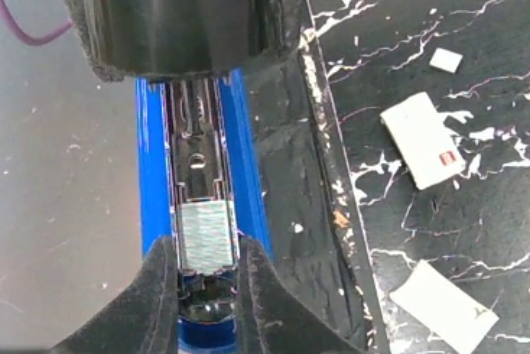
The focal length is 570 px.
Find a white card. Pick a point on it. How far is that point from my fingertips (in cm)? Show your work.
Where the fingertips would meet: at (211, 251), depth ≈ 14.9 cm
White card: at (426, 296), depth ≈ 34.7 cm
Ahead = object depth - fingertip depth = 34.7 - 14.9 = 19.8 cm
Right of the fingertips ≈ 13.0 cm
Down from the fingertips ≈ 5.4 cm
Total distance = √(ahead² + right² + down²) = √(19.8² + 13.0² + 5.4²) = 24.3 cm
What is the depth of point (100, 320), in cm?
9.0
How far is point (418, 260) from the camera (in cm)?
35.9
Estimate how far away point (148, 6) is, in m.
0.084
